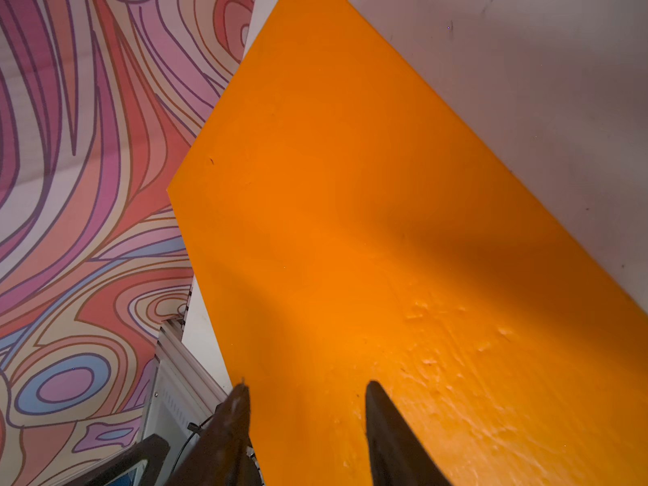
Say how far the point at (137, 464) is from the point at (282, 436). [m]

0.107

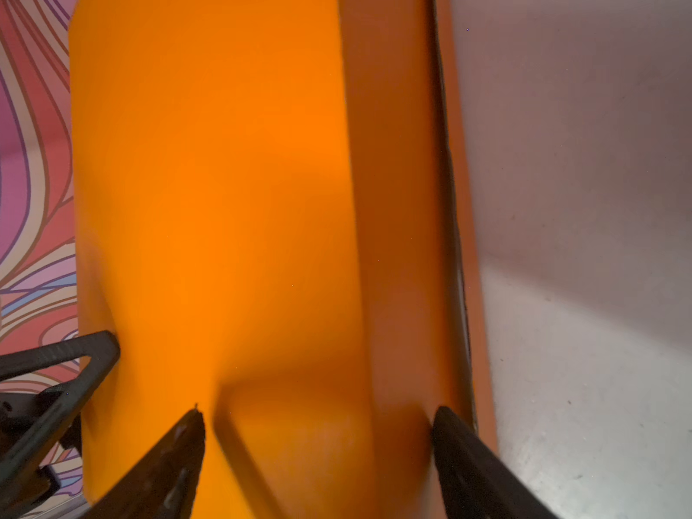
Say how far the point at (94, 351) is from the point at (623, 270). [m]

0.267

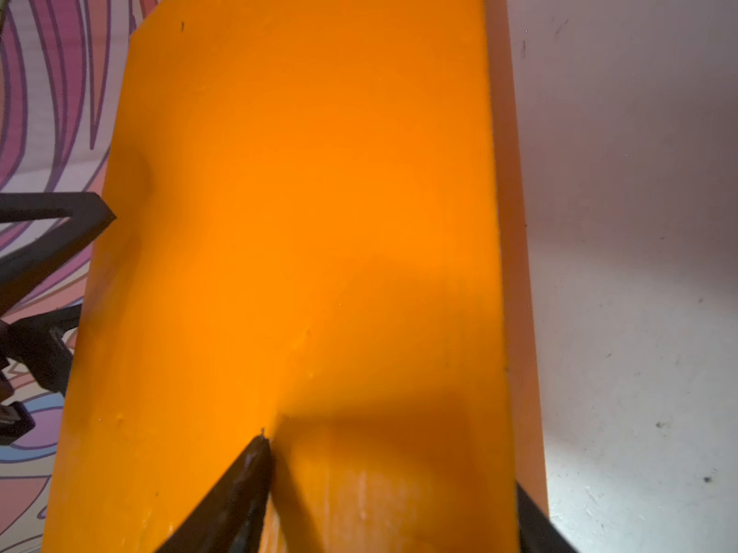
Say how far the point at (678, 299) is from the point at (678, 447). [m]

0.086

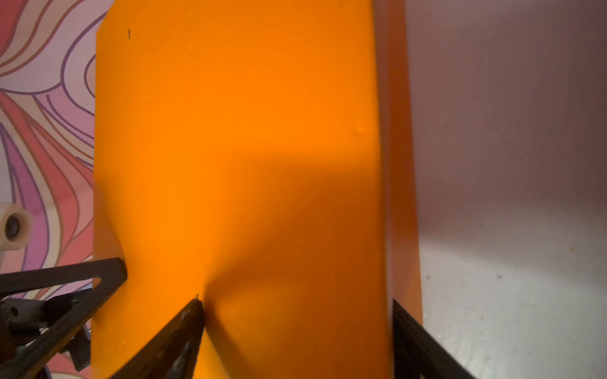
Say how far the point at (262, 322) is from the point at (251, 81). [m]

0.083

